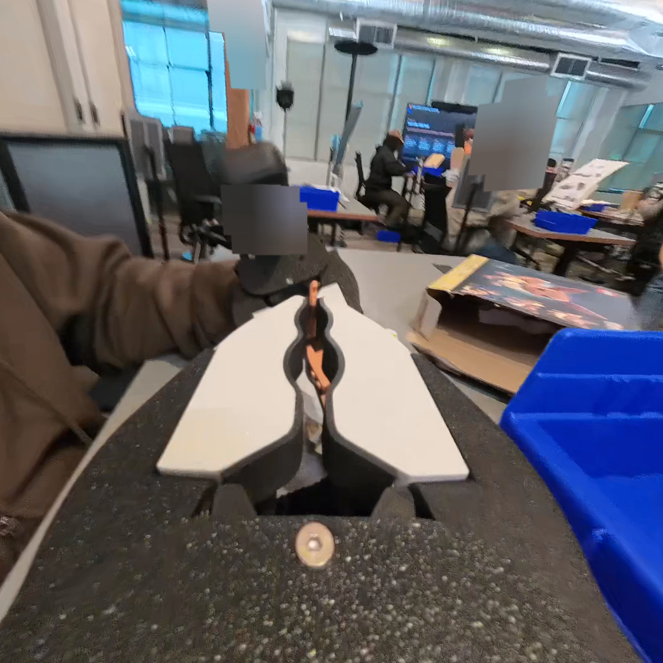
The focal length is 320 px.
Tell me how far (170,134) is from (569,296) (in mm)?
3033

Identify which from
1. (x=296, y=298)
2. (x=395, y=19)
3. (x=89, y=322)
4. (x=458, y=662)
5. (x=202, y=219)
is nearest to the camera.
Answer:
(x=458, y=662)

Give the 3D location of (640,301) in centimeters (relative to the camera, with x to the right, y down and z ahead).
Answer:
(61.8, -6.5, 68.2)

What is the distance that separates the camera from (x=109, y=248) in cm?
39.2

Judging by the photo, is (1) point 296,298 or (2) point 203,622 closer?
(2) point 203,622

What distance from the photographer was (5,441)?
0.22 metres

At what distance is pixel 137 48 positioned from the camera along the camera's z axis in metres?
4.49

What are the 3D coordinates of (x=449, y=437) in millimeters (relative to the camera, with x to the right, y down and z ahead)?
(26, 23, 74)

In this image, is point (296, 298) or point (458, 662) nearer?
point (458, 662)

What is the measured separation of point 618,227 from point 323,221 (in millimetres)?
3545

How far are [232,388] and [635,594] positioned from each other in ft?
0.53

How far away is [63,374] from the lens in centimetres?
29.2

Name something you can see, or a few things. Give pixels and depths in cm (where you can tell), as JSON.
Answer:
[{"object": "opened cardboard box", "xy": [513, 310]}, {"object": "brown sleeve", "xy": [98, 289], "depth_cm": 37.3}]

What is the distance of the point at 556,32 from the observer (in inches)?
174.92

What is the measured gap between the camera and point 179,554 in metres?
0.05

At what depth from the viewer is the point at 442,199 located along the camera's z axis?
238.5cm

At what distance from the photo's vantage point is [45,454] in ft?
0.82

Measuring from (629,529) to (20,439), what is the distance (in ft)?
1.20
